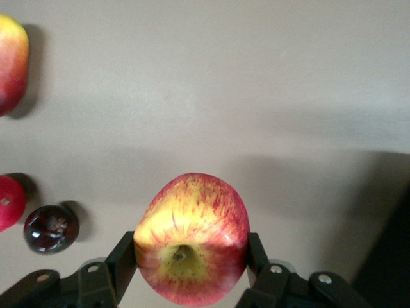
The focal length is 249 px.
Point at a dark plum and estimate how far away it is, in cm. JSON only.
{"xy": [50, 228], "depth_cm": 29.5}
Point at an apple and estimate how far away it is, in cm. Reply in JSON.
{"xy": [191, 238], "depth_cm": 12.9}
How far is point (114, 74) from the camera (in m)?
0.299
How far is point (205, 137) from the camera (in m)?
0.301
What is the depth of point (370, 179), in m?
0.286
